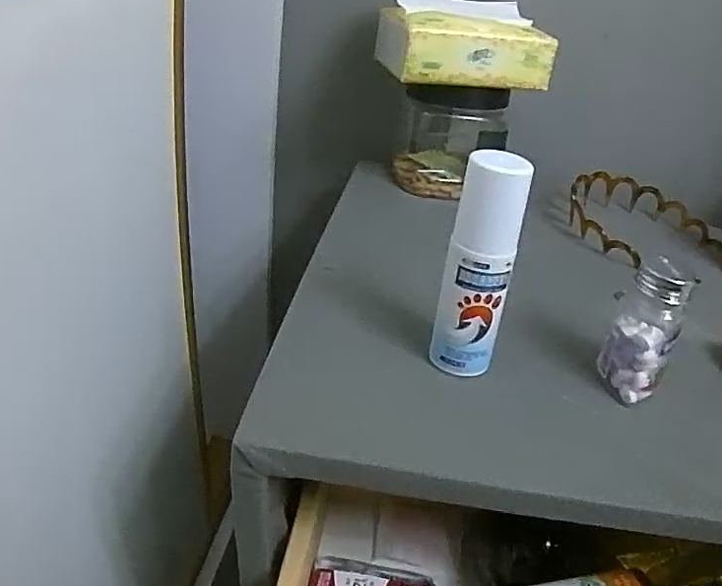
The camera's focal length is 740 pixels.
Operator: Does the spot at x=571, y=159 lie farther from the camera than the spot at x=472, y=18? Answer yes or no.
Robot: Yes.
Operator: Order the spot at x=134, y=410 and the white spray can by distance to the camera: which is closest?
Robot: Looks like the white spray can.
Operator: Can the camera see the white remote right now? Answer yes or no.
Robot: No.
Operator: Is distance camera to the spot at x=340, y=287 smaller than 10 inches? Answer yes or no.
Robot: No.
